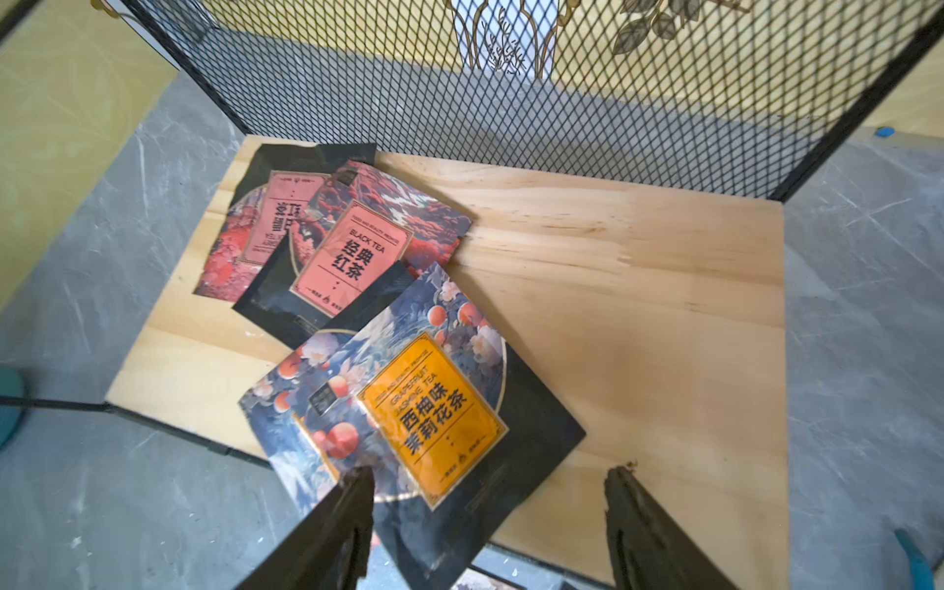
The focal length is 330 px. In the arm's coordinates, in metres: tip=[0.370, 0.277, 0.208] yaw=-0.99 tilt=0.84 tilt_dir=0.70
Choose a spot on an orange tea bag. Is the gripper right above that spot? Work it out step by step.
Orange tea bag: at (434, 403)
Going straight down, the gripper lands at: (493, 475)
Error right in the picture ≈ -0.023 m
Error up in the picture ≈ 0.023 m
Picture right, in the arm's axes = (cos(yaw), sin(yaw)) = (cos(-0.99), sin(-0.99)) = (0.549, -0.836)
Picture up, in the arm's axes = (-sin(yaw), cos(yaw)) = (0.836, 0.549)
Move = error right × picture right + error up × picture up = -0.023 × (0.549, -0.836) + 0.023 × (0.836, 0.549) = (0.007, 0.032) m
Target = tip + move = (0.370, 0.277) + (0.007, 0.032) = (0.377, 0.309) m
Distance to move = √(0.007² + 0.032²) = 0.033 m
Lined up (within 0.02 m)? 0.033 ≥ 0.02, so no
